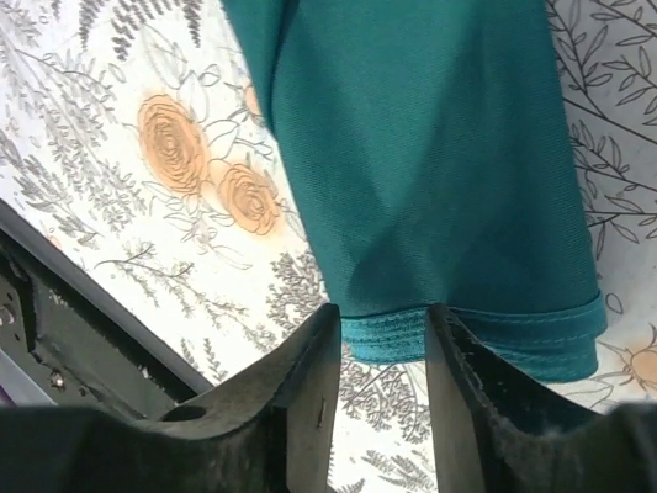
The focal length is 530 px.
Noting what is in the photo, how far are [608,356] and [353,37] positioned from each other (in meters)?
0.108

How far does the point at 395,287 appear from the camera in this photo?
15.2 centimetres

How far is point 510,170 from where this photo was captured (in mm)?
125

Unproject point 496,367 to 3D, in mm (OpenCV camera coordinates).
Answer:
(30, 22, 92)

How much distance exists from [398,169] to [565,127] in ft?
0.141

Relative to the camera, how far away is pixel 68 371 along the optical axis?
36.8 cm

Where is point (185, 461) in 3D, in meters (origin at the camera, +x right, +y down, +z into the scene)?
(-0.011, 0.018, 0.045)

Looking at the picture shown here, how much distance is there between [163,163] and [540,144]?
0.154 meters

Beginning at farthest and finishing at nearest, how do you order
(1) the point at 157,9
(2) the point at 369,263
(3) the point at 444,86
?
(1) the point at 157,9 → (2) the point at 369,263 → (3) the point at 444,86

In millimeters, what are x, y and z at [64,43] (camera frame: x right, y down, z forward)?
(-107, -83, 229)

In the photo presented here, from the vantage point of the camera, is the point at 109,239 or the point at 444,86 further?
the point at 109,239

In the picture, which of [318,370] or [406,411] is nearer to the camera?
[318,370]

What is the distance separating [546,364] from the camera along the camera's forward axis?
133 mm

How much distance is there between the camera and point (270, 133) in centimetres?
18.0

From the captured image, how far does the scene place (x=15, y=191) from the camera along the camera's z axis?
31.6 centimetres

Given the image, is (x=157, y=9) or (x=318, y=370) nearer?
(x=318, y=370)

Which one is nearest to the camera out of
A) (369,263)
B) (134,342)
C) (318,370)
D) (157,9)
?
(318,370)

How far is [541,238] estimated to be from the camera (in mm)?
125

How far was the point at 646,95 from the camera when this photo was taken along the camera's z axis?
108 millimetres

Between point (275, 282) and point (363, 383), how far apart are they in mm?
51

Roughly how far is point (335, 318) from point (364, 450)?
0.110 meters

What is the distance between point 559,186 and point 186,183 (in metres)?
0.147

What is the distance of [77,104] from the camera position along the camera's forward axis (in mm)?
243
